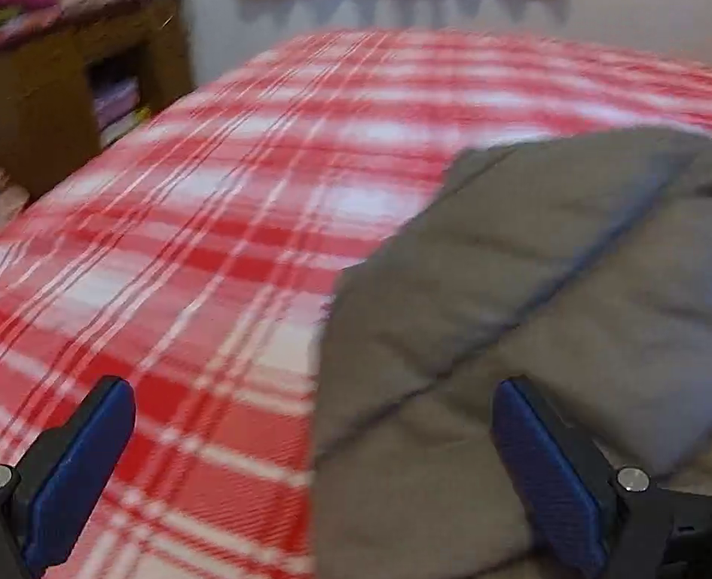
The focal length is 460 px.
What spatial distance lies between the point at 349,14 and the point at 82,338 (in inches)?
74.47

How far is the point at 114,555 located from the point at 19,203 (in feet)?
5.122

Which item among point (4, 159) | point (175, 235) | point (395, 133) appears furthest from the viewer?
point (4, 159)

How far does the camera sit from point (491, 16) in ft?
5.331

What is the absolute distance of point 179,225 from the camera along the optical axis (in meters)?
0.357

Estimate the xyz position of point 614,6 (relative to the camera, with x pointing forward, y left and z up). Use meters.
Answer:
(1.463, -1.114, 1.131)

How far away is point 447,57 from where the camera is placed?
2.609ft

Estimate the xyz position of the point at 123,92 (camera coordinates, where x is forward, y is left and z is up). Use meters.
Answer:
(1.583, 0.924, 0.782)

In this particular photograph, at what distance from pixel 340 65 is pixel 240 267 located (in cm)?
59.6

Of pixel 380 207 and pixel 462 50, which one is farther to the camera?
pixel 462 50

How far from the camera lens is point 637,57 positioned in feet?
2.885

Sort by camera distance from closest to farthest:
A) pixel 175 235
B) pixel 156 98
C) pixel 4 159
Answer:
pixel 175 235 → pixel 4 159 → pixel 156 98

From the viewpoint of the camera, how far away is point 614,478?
0.242 feet

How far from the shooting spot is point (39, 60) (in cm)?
107.9

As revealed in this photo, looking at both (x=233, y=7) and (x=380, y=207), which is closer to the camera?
(x=380, y=207)

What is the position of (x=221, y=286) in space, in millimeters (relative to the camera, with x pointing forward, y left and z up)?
(299, 88, 2)

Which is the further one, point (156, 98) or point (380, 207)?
point (156, 98)

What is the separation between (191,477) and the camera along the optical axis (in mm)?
196

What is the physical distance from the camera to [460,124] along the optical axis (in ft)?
1.637

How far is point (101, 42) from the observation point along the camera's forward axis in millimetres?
1336

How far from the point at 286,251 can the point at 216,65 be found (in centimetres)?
201.8

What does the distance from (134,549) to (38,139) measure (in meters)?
1.475

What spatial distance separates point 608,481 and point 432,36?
3.683 feet
